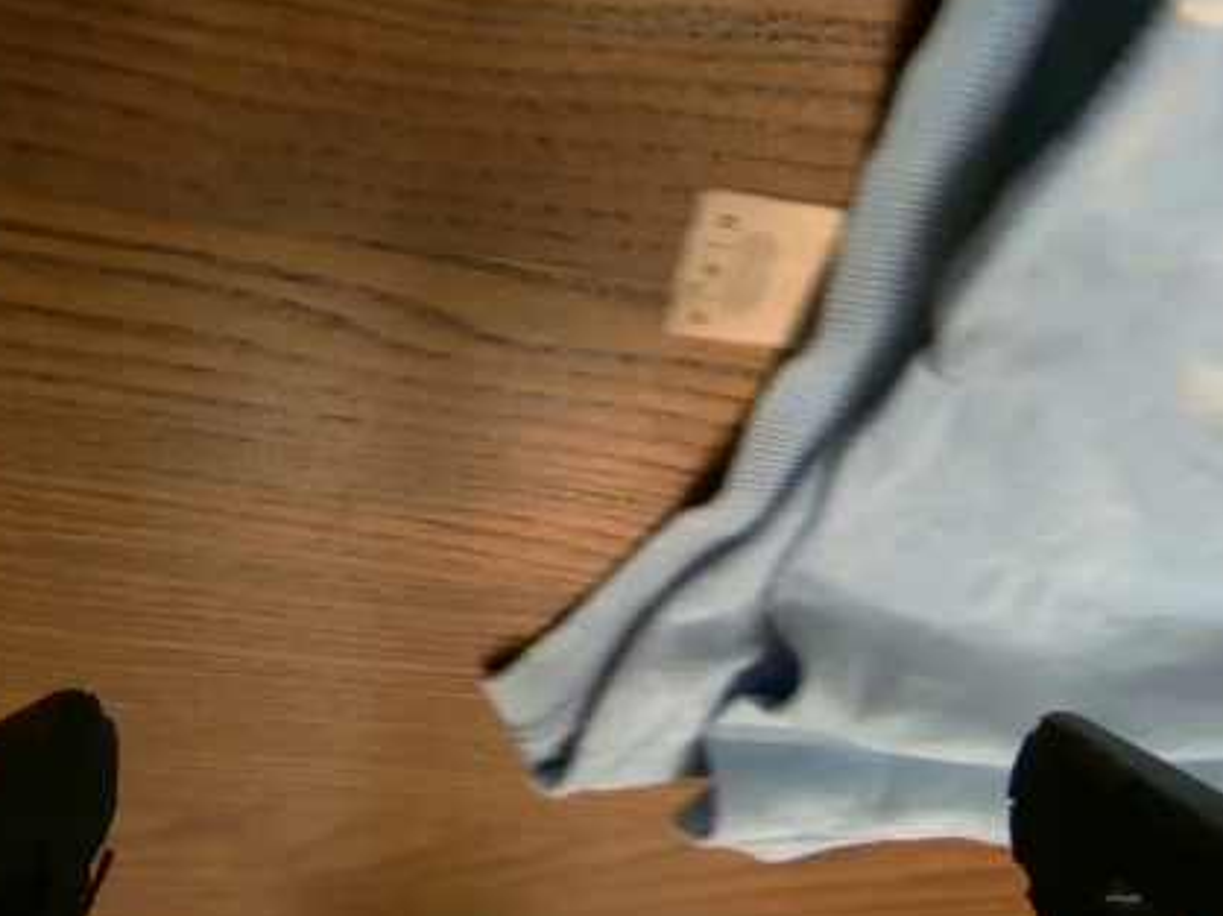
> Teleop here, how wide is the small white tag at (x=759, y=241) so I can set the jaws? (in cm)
It measures about 2.4 cm.
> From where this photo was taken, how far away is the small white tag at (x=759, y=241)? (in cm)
Approximately 15.5 cm.
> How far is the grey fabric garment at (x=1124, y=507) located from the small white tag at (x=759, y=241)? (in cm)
I get 10.7 cm.
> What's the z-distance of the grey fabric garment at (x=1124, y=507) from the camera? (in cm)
Close to 19.7 cm.
